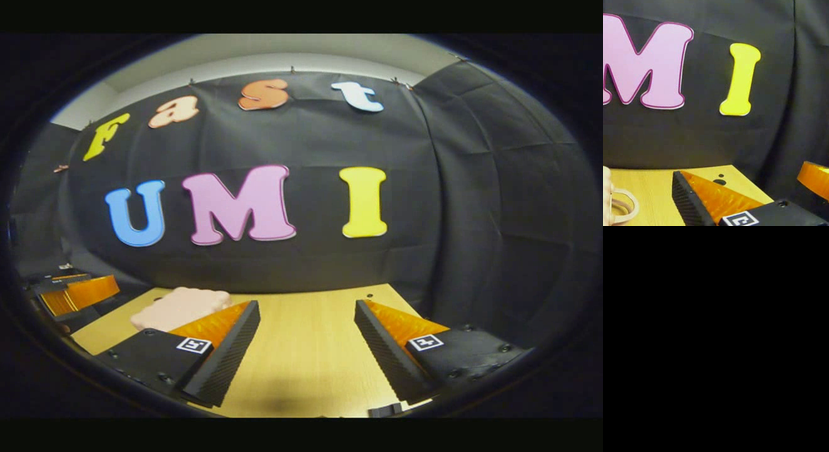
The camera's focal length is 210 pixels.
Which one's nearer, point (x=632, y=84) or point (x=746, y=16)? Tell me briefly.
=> The nearer to the camera, of point (x=632, y=84) and point (x=746, y=16), is point (x=632, y=84).
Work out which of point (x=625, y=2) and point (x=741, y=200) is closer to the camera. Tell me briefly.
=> For point (x=625, y=2) versus point (x=741, y=200), closer to the camera is point (x=741, y=200).
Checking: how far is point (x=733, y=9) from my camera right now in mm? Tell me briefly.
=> Point (x=733, y=9) has a depth from the camera of 663 mm.
